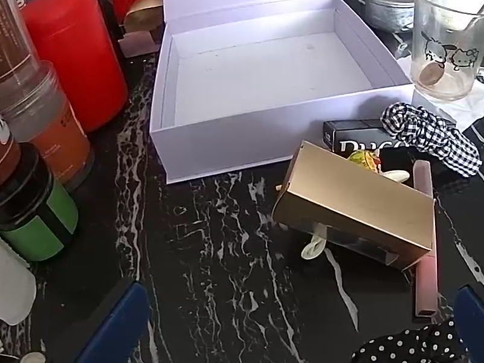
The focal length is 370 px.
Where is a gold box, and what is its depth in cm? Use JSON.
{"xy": [330, 197], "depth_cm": 21.8}
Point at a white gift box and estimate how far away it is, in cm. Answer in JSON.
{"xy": [263, 55], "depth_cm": 43.7}
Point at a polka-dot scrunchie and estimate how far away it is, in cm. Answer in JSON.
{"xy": [405, 356], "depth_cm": 18.7}
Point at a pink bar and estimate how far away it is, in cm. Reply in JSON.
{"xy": [428, 290], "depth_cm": 22.2}
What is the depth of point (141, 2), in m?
0.426
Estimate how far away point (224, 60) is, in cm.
43.4
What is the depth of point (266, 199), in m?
0.295
